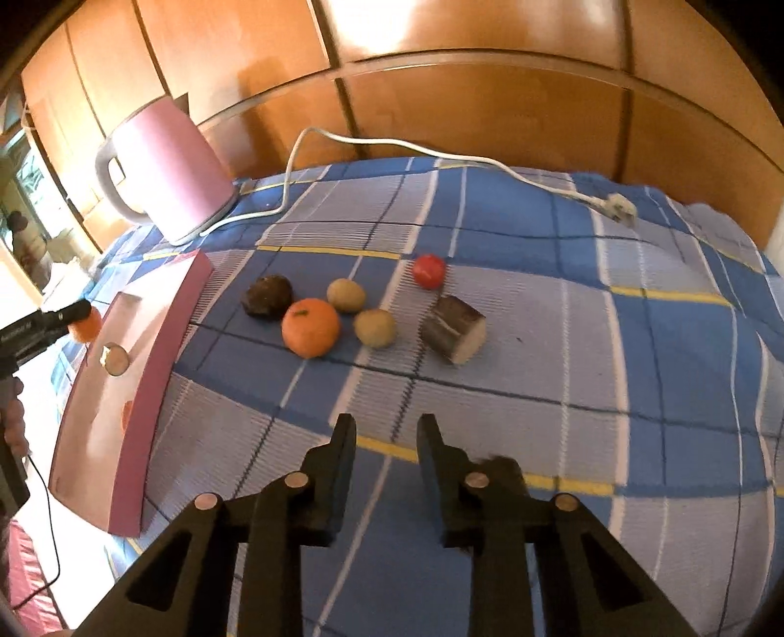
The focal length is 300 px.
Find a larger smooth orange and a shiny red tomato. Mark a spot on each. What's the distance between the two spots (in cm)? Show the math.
Larger smooth orange: pixel (311, 324), depth ~ 17.9 cm
Shiny red tomato: pixel (428, 268), depth ~ 20.6 cm
Offset across the image ~ 8.5 cm
Depth offset = 20.6 - 17.9 = 2.7 cm
Distance = sqrt(offset across the image**2 + depth offset**2) = sqrt(8.5**2 + 2.7**2) = 8.9 cm
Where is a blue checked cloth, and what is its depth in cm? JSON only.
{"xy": [627, 372], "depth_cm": 14.7}
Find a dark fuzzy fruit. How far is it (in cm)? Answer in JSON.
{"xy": [268, 299], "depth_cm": 21.6}
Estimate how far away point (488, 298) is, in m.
0.203
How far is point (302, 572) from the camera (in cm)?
11.7
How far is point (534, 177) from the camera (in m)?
0.292
